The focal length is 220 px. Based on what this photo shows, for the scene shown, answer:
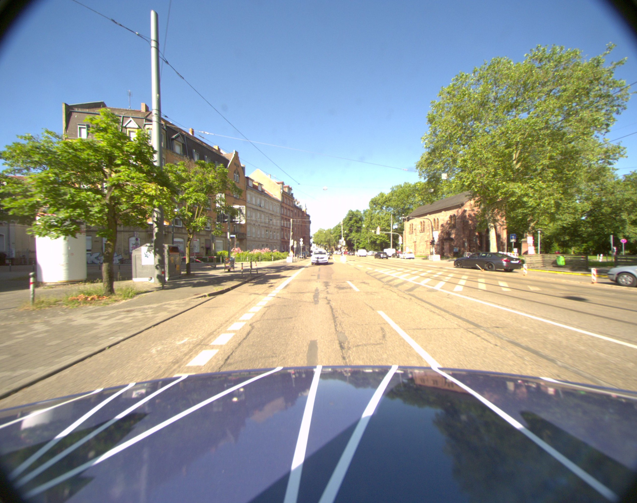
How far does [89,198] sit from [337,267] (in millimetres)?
18757

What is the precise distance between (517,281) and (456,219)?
3182cm

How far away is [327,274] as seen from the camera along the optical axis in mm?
16655

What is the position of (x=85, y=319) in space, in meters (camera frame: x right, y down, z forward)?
(-5.95, 1.67, 5.69)

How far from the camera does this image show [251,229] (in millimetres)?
47368

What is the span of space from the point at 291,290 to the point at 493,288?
30.1 ft

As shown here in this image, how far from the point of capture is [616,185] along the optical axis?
3614 cm

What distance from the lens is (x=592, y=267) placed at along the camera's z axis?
64.4 feet

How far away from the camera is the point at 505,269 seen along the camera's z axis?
1567 centimetres

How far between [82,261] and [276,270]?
12226 mm

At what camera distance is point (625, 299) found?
26.1ft

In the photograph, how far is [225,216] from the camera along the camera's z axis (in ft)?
55.7

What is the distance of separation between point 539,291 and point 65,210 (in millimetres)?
16903

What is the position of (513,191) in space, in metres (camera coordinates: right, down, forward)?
(19.27, -6.21, 22.31)

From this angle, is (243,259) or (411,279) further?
(243,259)

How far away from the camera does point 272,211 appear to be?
55.7 m

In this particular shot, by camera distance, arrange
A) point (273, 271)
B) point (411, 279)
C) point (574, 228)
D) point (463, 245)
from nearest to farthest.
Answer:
point (411, 279) → point (273, 271) → point (463, 245) → point (574, 228)

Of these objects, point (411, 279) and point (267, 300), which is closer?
point (267, 300)

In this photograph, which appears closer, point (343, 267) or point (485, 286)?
point (485, 286)

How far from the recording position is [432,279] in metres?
13.3

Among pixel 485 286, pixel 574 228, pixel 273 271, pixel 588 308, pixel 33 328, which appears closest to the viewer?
pixel 33 328

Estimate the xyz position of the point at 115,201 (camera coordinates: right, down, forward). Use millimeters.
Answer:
(-6487, -1682, 7094)

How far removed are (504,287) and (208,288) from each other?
13.8m
